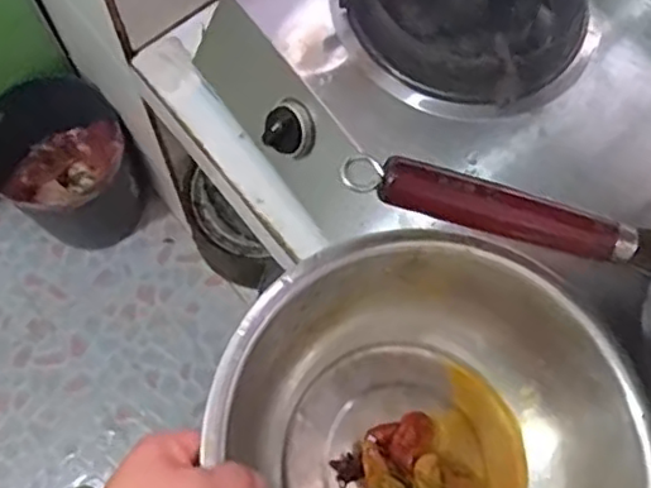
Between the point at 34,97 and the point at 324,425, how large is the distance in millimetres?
846

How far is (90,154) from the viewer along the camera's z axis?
50.65 inches

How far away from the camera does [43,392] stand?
49.74 inches

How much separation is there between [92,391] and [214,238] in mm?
409

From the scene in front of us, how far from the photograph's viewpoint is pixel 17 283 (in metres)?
1.309

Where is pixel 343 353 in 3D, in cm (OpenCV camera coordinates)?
(1.3, 8.0, 54.9)

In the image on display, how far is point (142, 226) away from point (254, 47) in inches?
26.55

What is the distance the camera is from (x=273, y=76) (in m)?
0.749

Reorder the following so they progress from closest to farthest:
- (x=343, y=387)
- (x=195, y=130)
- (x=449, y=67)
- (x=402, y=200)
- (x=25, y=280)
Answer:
(x=402, y=200) → (x=343, y=387) → (x=449, y=67) → (x=195, y=130) → (x=25, y=280)

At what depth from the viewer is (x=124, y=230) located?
1327 millimetres

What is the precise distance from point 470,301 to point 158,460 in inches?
9.49

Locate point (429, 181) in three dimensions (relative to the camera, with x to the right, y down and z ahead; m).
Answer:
(0.065, -0.040, 0.469)

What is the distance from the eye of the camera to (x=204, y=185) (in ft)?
3.434

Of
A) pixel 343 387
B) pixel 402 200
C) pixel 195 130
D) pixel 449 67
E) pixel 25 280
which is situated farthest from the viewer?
pixel 25 280

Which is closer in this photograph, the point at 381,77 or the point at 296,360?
the point at 296,360

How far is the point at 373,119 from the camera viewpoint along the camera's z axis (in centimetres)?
69.5

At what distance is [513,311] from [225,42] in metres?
0.406

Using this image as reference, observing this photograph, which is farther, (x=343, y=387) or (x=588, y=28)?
(x=588, y=28)

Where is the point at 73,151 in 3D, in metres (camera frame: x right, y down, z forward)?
(-0.431, -0.159, 1.262)

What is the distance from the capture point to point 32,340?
1276mm

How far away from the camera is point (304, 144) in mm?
688

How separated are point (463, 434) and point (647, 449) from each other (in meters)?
0.128

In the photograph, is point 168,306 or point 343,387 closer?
point 343,387
